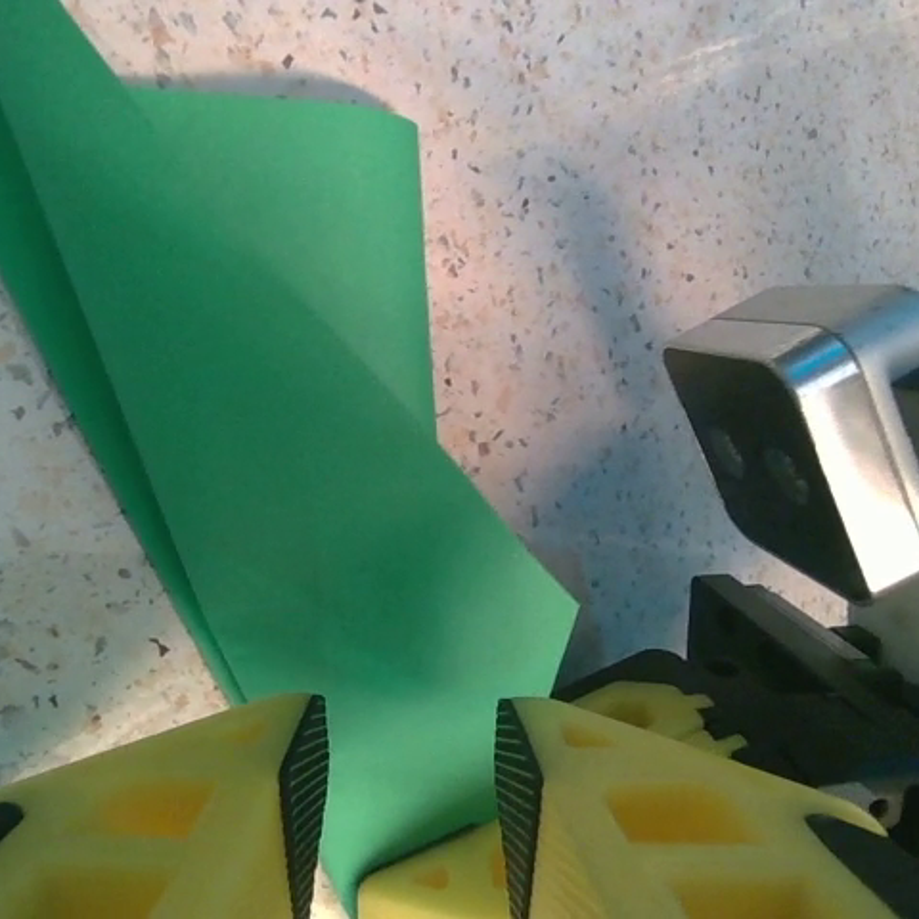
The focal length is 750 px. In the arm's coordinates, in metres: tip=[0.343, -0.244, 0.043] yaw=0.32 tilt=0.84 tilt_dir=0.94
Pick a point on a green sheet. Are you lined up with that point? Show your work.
Green sheet: pixel (207, 257)
Going straight down, the gripper lands at: (284, 676)
Gap right in the picture ≈ -0.014 m
Gap up in the picture ≈ 0.062 m
Picture right, in the arm's axes = (cos(yaw), sin(yaw)) = (cos(0.32), sin(0.32)) = (0.949, 0.315)
Picture up, in the arm's axes = (-sin(yaw), cos(yaw)) = (-0.315, 0.949)
Move = gap right · picture right + gap up · picture up = -0.014 · (0.949, 0.315) + 0.062 · (-0.315, 0.949) = (-0.033, 0.054) m
Target = tip + move = (0.343, -0.244) + (-0.033, 0.054) = (0.310, -0.190) m
Distance to move = √((-0.033)² + 0.054²) = 0.063 m
Lined up (within 0.02 m)? 0.063 ≥ 0.02, so no
